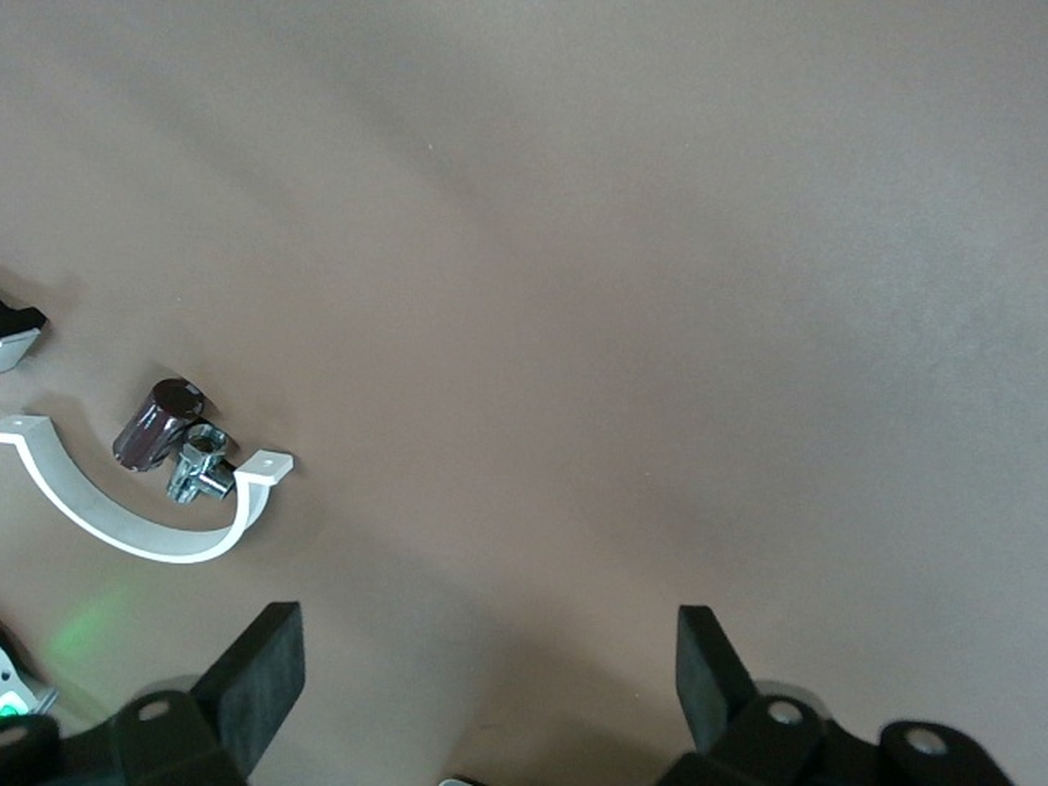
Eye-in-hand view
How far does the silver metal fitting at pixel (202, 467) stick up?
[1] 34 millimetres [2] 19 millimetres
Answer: 2
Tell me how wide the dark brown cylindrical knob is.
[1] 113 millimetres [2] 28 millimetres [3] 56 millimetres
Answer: 2
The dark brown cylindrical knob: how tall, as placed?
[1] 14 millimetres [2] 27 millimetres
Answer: 2
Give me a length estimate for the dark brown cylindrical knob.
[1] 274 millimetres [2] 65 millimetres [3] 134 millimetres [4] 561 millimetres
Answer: 2
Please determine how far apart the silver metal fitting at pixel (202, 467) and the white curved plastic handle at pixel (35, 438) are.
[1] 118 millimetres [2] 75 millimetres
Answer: 1
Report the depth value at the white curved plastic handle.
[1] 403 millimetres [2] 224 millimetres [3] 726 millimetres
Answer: 1
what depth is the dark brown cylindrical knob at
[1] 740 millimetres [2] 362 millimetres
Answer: 2
